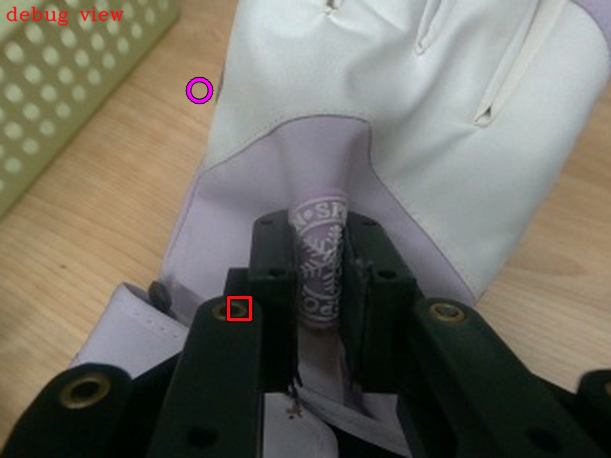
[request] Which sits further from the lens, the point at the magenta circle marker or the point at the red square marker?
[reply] point at the magenta circle marker
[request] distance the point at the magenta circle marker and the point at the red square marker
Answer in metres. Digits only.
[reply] 0.234
